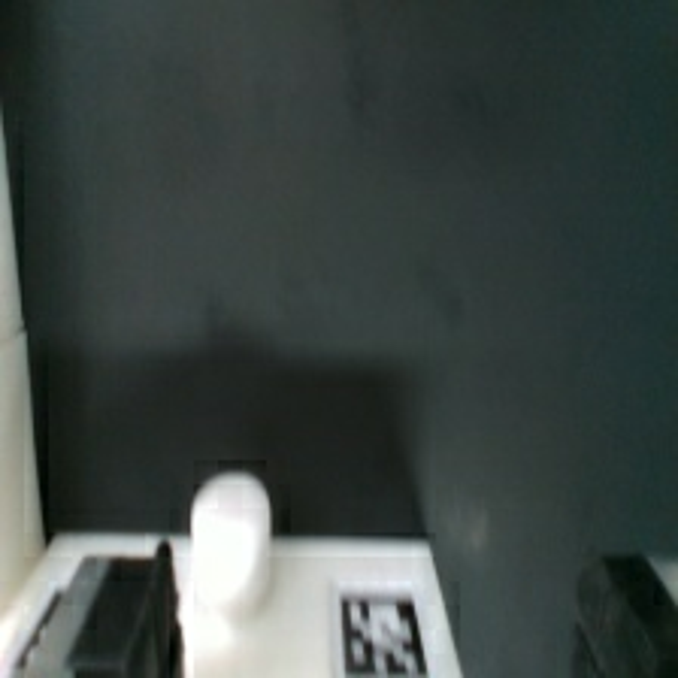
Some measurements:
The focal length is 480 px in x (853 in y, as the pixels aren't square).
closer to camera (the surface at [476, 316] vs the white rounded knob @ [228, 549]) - The white rounded knob @ [228, 549]
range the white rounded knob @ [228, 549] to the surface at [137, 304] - 4.8 cm
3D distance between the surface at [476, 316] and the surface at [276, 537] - 7.0 cm
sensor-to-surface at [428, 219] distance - 13.2 cm
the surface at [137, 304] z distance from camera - 13.2 cm
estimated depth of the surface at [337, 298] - 13.4 cm
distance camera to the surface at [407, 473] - 14.3 cm
